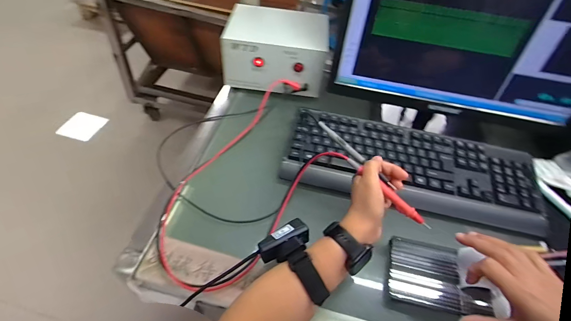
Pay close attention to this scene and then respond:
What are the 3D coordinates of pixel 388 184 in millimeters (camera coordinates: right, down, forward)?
(144, 34, 440)

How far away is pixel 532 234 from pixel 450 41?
45.8cm

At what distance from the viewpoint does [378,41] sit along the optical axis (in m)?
0.842

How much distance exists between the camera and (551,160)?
1.978ft

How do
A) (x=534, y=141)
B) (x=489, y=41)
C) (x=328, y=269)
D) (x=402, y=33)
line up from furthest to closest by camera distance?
(x=402, y=33), (x=534, y=141), (x=489, y=41), (x=328, y=269)

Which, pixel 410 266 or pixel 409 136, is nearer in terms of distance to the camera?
pixel 410 266

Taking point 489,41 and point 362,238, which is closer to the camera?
point 362,238

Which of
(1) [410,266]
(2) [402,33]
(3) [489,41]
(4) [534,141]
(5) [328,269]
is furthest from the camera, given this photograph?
(2) [402,33]

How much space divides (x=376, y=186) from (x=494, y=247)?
15.5 centimetres

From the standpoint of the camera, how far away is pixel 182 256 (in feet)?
1.476

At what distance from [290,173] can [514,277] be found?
13.02 inches

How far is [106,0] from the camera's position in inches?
45.32

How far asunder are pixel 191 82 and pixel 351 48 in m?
1.559

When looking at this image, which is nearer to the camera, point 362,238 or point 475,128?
point 362,238

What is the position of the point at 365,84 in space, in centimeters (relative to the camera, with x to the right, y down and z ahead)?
(15.1, -14.4, 59.3)

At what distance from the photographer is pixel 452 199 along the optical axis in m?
0.525

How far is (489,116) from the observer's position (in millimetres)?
620

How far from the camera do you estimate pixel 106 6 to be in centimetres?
115.7

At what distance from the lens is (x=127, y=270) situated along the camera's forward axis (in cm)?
42.8

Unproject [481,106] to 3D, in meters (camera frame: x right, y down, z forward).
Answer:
(0.389, -0.107, 0.625)

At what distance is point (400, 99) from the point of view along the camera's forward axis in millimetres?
625

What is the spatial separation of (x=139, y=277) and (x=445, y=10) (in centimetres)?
81.6

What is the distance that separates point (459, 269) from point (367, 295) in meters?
0.134
